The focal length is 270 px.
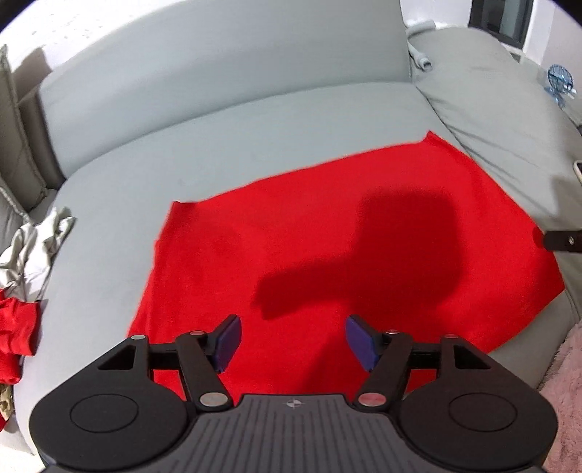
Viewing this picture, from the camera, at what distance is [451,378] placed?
6.4 cm

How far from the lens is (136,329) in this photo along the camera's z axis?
0.735 feet

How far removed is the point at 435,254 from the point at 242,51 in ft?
1.61

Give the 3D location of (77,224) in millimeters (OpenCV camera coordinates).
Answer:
(-356, -58, 338)

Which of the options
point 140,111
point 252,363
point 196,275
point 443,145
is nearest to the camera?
point 252,363

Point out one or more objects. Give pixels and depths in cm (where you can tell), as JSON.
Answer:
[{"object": "pink rug", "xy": [567, 382]}, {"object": "grey sofa seat", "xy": [236, 145], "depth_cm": 37.7}, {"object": "red garment", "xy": [327, 236], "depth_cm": 25.3}]

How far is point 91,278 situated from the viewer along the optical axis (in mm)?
279

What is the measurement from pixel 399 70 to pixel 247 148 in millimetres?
414

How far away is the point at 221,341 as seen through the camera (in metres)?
0.11

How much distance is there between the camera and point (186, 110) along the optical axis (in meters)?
0.46

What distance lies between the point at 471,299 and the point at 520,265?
76 mm

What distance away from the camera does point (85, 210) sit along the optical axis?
353 millimetres

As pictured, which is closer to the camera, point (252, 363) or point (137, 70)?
point (252, 363)

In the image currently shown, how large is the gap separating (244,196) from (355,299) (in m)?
0.17

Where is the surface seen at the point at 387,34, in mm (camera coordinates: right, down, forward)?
(201, -489, 413)

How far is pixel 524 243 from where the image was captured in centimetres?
20.8

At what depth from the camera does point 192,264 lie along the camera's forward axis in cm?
25.2

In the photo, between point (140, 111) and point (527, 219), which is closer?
point (527, 219)
